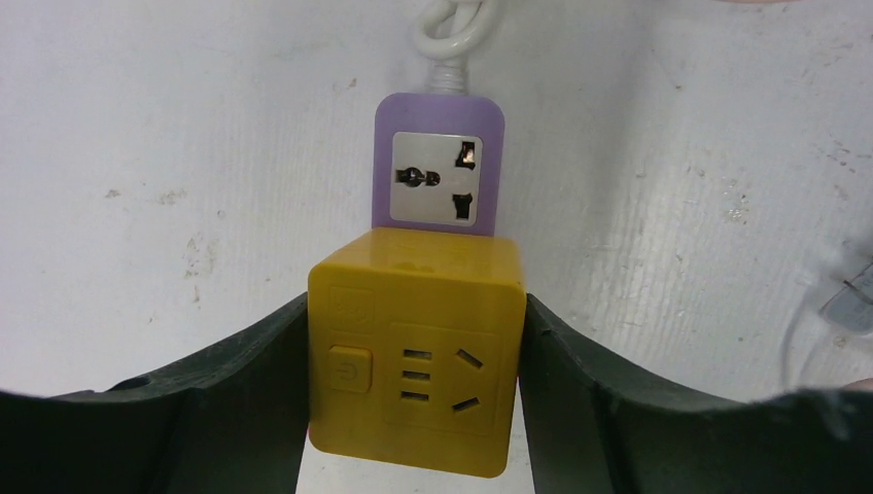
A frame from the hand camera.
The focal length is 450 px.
Does the distance from the fingertips to the purple power strip seen at column 437, row 114, in a straight line, come to at most 0.03 m?
Nope.
is the yellow cube socket seen at column 412, row 391 close enough for the fingertips if they can only reach 0.016 m?
Nope.
